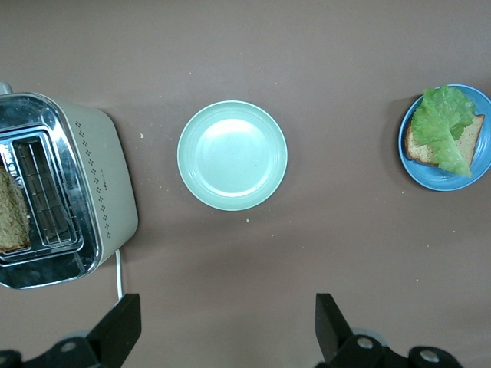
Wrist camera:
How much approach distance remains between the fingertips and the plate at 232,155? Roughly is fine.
0.40 m along the approach axis.
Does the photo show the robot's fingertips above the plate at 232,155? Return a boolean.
False.
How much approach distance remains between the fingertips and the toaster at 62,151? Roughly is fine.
0.21 m along the approach axis.
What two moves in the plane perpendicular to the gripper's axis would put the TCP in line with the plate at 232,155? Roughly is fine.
It's 0.02 m to the left and 0.09 m up in the gripper's frame.
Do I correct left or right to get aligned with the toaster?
I'm going with left.
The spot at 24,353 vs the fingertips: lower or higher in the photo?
In the photo, the spot at 24,353 appears lower than the fingertips.
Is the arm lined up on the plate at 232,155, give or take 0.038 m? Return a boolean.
False
